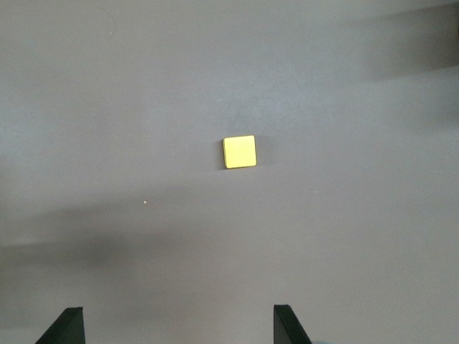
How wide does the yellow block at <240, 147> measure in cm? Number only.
5.0
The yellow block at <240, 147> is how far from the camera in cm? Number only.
52.8
